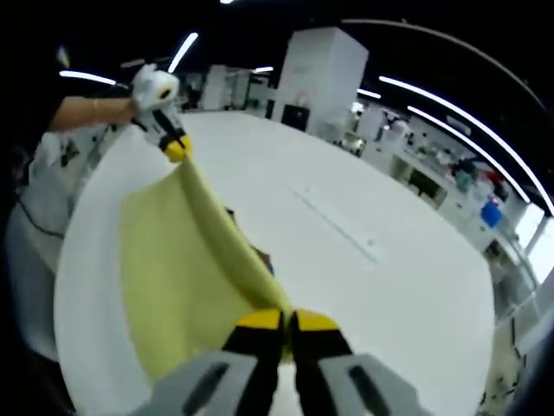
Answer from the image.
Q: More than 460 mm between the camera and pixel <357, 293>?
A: Nope
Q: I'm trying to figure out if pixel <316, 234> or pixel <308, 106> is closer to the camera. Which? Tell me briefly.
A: Pixel <316, 234>, I think.
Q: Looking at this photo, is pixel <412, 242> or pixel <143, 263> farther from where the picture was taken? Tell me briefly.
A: It's pixel <412, 242>.
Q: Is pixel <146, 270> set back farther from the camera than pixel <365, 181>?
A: Nope
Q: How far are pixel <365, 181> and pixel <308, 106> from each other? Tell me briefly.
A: Somewhere around 2363 mm.
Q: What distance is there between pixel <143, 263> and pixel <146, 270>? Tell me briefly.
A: 14 mm
